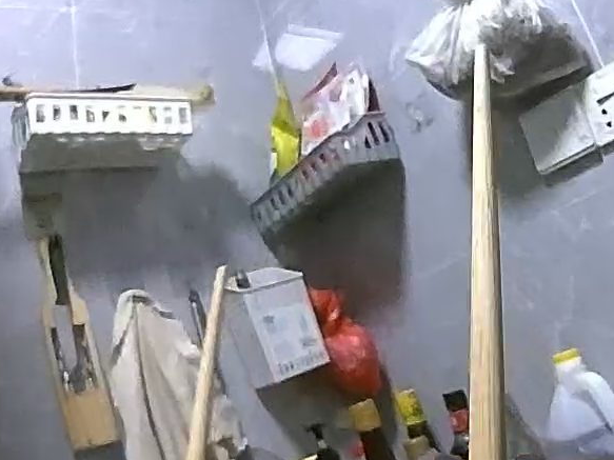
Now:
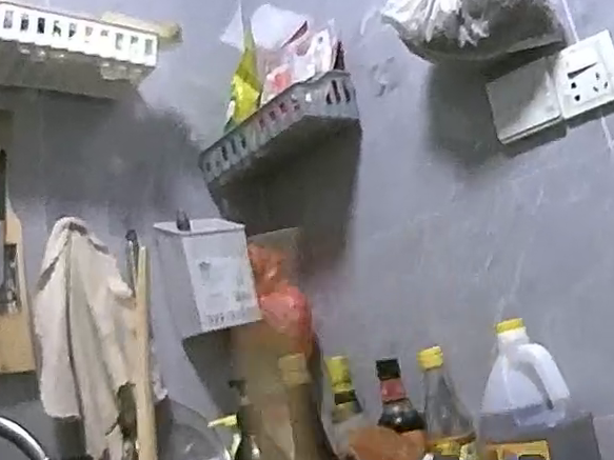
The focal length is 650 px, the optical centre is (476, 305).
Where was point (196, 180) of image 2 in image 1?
[249, 231]
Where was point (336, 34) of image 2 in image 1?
[366, 73]
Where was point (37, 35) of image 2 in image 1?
[71, 122]
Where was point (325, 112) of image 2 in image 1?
[365, 157]
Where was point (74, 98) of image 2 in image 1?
[118, 171]
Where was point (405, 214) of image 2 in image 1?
[456, 247]
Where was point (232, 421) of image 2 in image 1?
out of view
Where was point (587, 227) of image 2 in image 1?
out of view
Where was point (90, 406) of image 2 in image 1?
out of view
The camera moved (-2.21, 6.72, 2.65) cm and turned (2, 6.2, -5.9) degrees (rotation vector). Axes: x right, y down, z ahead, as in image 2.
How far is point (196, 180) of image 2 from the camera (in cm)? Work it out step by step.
In image 1: (249, 231)
Lens distortion: too large to triangulate
Depth by eye ≈ 92.2 cm
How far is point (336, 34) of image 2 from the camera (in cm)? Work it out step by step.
In image 1: (366, 73)
Lens distortion: too large to triangulate
Depth by eye ≈ 93.0 cm
